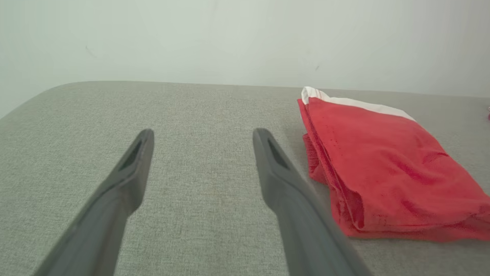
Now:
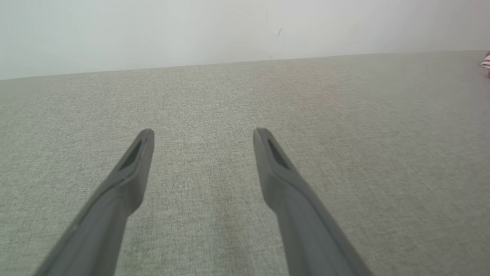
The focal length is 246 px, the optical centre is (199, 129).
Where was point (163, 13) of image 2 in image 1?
[225, 44]
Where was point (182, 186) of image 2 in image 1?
[238, 150]
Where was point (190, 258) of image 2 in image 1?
[241, 181]
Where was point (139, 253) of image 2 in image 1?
[214, 175]
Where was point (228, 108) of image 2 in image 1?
[270, 114]
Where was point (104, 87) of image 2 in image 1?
[184, 92]
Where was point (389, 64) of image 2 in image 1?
[404, 100]
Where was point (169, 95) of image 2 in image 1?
[230, 102]
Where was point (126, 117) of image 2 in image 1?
[202, 111]
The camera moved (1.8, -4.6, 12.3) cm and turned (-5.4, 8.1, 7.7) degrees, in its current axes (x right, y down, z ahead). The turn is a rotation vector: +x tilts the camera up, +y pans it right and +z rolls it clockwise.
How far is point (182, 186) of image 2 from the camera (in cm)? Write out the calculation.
In image 1: (238, 150)
Lens distortion: small
Corrected for the turn = (238, 150) rotated by (5.4, -8.1, -7.7) degrees = (204, 124)
Shift in y = 124 − 186 = -62 px
Pixels from centre = 124 − 129 = -5 px
Depth = (focal length × move down − pixels from centre × move ahead) ÷ shift = (246 × (-4.6) − (-5) × 12.3) ÷ (-62) = (-1131.6 − (-61.5)) ÷ (-62) = -1070.1 ÷ (-62) = 17.3 cm
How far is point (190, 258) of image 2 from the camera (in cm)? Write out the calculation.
In image 1: (241, 181)
Lens distortion: small
Corrected for the turn = (241, 181) rotated by (5.4, -8.1, -7.7) degrees = (210, 153)
Shift in y = 153 − 258 = -105 px
Pixels from centre = 153 − 129 = 24 px
Depth = (focal length × move down − pixels from centre × move ahead) ÷ shift = (246 × (-4.6) − 24 × 12.3) ÷ (-105) = (-1131.6 − 295.2) ÷ (-105) = -1426.8 ÷ (-105) = 13.6 cm
